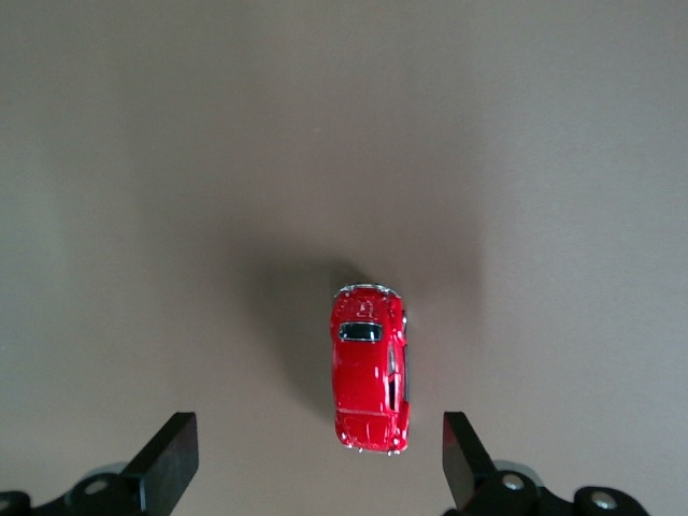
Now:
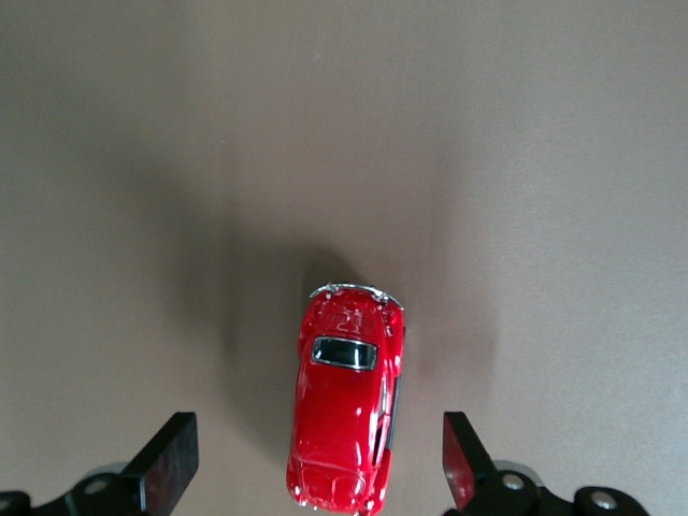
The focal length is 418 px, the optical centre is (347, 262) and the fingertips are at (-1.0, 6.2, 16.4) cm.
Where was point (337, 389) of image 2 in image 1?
[359, 358]
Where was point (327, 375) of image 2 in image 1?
[351, 349]
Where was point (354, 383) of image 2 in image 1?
[371, 352]
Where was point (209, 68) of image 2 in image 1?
[244, 146]
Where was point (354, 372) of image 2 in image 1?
[370, 344]
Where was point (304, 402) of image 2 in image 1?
[338, 370]
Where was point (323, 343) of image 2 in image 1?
[346, 327]
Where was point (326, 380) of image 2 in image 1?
[351, 352]
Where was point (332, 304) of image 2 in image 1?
[350, 300]
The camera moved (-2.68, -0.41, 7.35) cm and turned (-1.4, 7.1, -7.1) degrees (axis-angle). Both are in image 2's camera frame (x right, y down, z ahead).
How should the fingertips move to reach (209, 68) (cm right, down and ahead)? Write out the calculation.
In image 1: (244, 146)
Lens distortion: small
Corrected for the turn = (244, 146) rotated by (1.4, -7.1, 7.1) degrees = (203, 115)
Disparity in y = 115 - 68 = 47 px
Pixels from centre = 115 - 262 = -147 px
Depth = (focal length · move down - pixels from centre · move ahead) / disparity = (418 · (-0.41) - (-147) · 7.35) / 47 = (-171.38 - (-1080.45)) / 47 = 909.07 / 47 = 19.3 cm
Right of the camera = (x - centre x) · depth / focal length = (209 - 347) · 19.3 / 418 = -6.4 cm
Down from the camera = (y - centre y) · depth / focal length = (68 - 262) · 19.3 / 418 = -9.0 cm
From the fingertips = (right, down, depth) - fingertips = (-6.4, -9.0, 19.3) - (-1.0, 6.2, 16.4) = (-5.4, -15.2, 2.9) cm
Between the fingers? no
